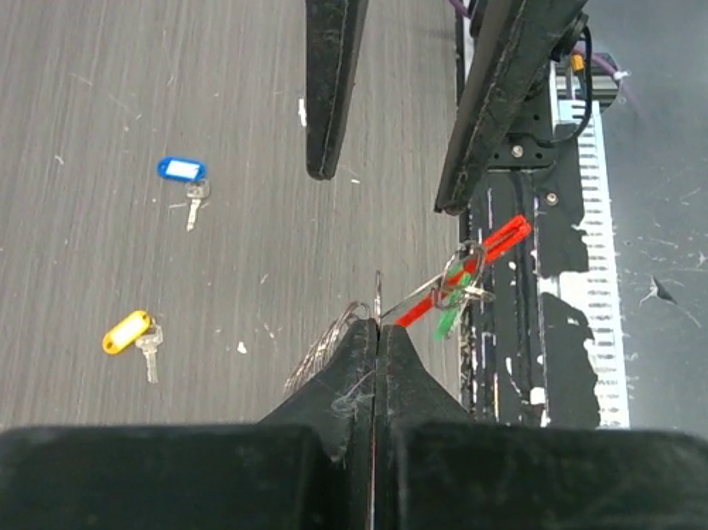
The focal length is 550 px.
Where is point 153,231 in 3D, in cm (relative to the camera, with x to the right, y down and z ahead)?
(-18.8, -3.2, 52.8)

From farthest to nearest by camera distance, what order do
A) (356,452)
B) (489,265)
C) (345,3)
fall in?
(489,265) → (345,3) → (356,452)

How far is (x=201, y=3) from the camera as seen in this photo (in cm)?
59.6

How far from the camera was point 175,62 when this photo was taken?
0.578 meters

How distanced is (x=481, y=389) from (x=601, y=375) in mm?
101

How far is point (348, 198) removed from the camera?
518mm

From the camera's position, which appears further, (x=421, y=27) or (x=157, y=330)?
(x=421, y=27)

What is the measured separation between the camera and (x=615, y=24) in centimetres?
53.8

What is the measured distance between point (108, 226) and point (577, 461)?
0.561 m

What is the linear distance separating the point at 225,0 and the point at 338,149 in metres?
0.551

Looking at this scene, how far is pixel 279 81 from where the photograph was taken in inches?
22.06

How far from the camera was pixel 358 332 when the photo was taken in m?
0.131

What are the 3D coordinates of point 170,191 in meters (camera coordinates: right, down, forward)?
(-0.175, -0.070, 0.538)

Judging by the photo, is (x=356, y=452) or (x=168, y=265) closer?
(x=356, y=452)

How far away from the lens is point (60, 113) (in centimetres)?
57.4

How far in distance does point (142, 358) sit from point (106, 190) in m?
0.171

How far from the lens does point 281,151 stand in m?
0.538

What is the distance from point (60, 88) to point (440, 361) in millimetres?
474

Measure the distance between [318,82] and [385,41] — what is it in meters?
0.489

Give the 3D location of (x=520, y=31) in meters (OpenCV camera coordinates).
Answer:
(0.030, -0.042, 0.099)

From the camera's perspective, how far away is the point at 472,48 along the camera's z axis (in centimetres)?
54.9

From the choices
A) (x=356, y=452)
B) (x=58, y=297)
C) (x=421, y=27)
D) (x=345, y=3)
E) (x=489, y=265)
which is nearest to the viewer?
(x=356, y=452)

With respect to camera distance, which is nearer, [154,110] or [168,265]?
[168,265]
